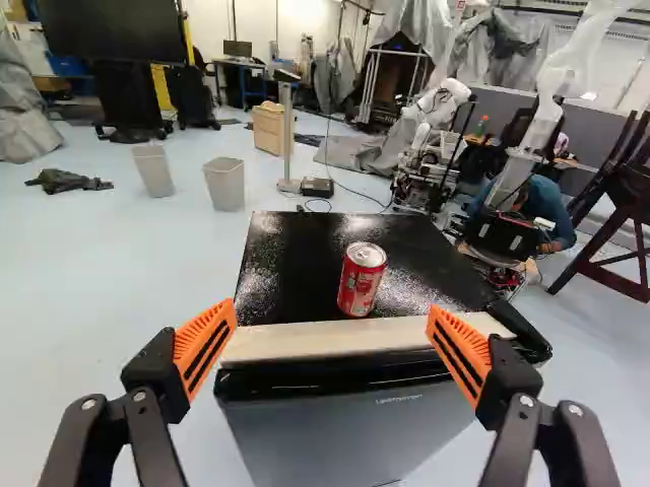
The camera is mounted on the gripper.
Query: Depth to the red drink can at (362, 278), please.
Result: 1.1 feet
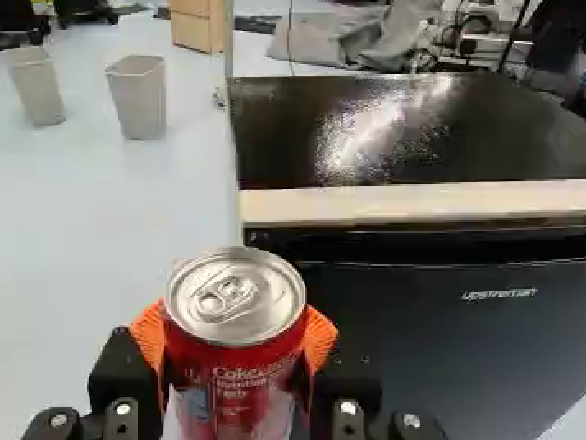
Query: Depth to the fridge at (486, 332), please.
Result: 1.4 feet
